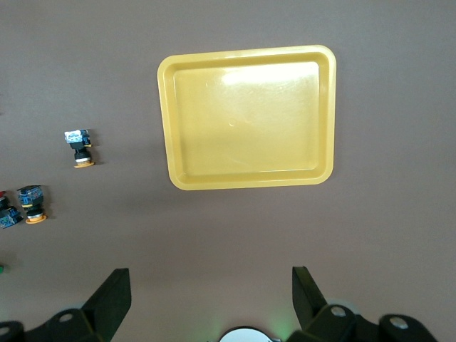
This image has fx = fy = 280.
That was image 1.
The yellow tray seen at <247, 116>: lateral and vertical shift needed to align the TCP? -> 5.1 cm right, 12.5 cm up
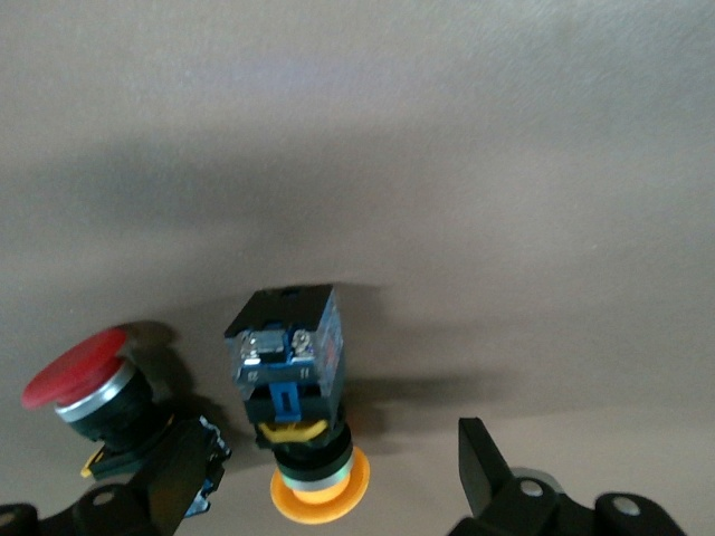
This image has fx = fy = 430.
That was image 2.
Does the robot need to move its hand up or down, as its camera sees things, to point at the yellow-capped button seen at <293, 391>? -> up
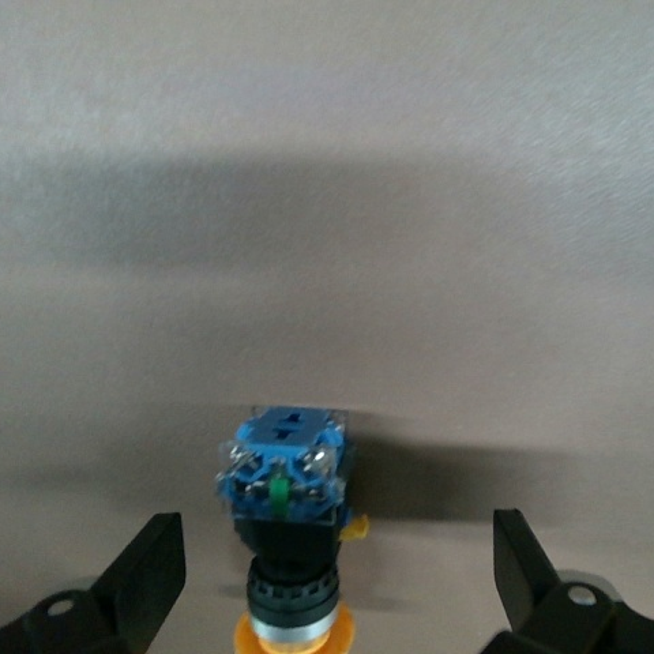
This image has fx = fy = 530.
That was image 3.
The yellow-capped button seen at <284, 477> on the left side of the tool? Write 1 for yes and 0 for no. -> 1
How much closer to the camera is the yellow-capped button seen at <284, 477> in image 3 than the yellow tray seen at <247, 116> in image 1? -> 41.0 cm
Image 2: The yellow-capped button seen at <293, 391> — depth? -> 13.1 cm
